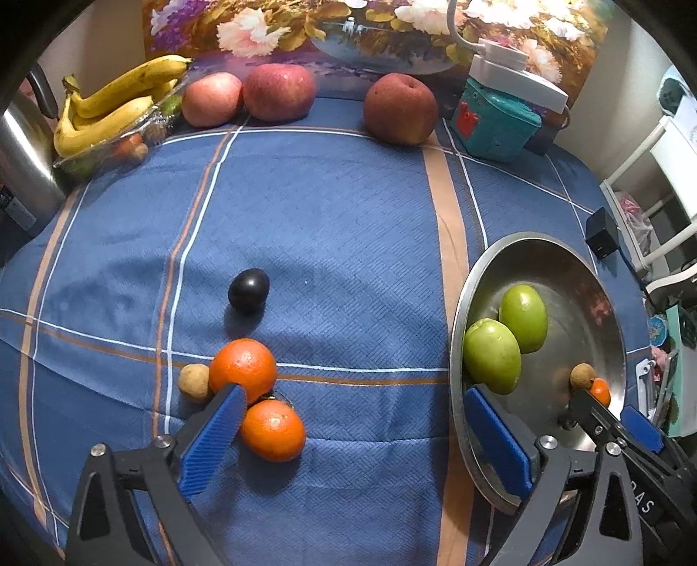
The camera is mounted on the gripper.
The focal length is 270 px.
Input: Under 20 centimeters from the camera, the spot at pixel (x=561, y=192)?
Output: nope
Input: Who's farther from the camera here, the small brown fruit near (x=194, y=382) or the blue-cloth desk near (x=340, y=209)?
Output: the blue-cloth desk
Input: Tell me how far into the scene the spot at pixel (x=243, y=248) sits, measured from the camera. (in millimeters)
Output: 172 millimeters
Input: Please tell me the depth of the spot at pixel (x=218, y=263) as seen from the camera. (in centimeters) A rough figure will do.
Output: 17 centimeters
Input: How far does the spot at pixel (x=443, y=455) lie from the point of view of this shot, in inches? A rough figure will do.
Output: 6 inches
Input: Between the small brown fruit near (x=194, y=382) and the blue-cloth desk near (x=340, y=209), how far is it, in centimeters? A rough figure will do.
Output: 15 centimeters
